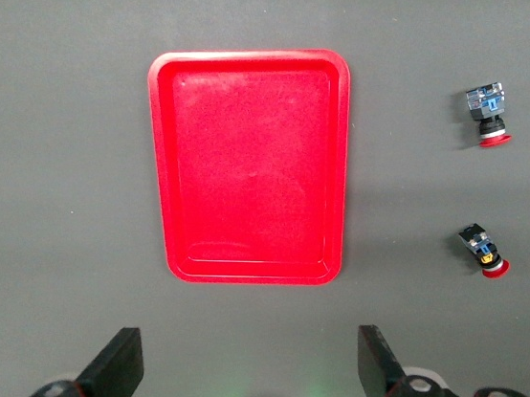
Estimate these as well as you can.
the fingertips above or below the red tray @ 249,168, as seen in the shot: Below.
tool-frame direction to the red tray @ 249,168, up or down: Up.
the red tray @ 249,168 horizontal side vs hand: Left.
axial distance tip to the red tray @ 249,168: 384 mm.
